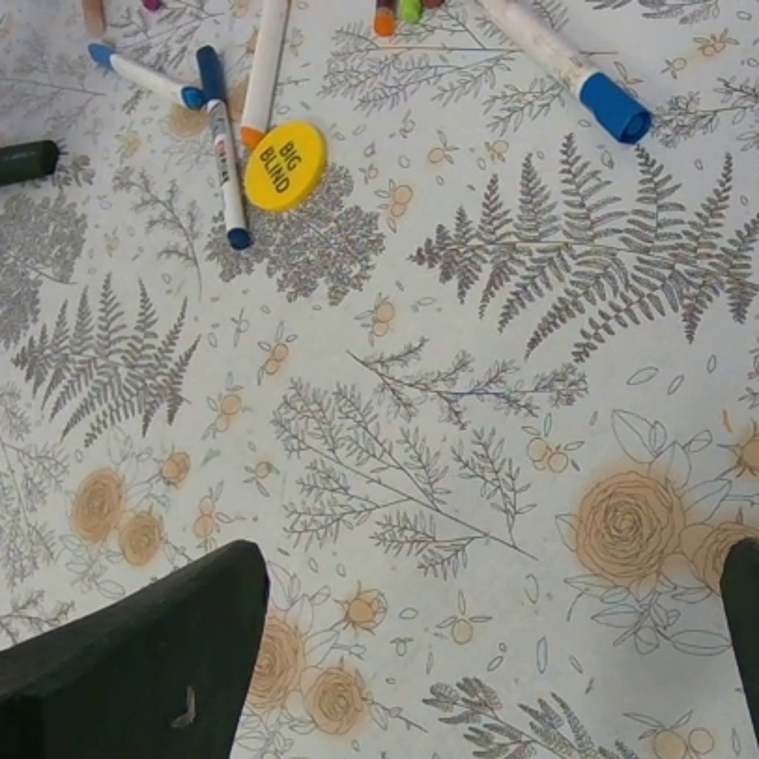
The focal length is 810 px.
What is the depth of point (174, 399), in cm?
42.0
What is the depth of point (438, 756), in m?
0.308
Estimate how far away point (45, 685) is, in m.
0.082
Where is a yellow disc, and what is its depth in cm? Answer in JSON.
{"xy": [283, 172], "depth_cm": 41.6}
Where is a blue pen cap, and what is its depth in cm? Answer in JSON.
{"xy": [619, 111], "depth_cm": 32.5}
